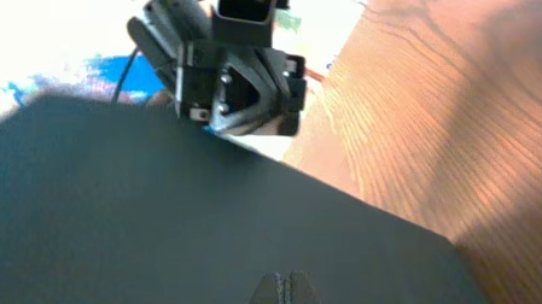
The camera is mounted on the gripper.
Is the point @ (x=114, y=220) left or right of the gripper, and by how much? Answer in a sentence. The lateral shift required before the jaws line up with the point @ (x=114, y=220) is 78 mm left.
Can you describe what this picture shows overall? A large, smooth, dark shape fills much of the lower part of the view, next to a surface with wood grain. Behind its upper edge is a black mechanical-looking object with bolts, against a bright background with patches of colour.
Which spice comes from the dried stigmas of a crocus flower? Saffron
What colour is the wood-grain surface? It is an orange-brown colour.
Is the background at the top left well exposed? No, much of it is overexposed and washed out to white.
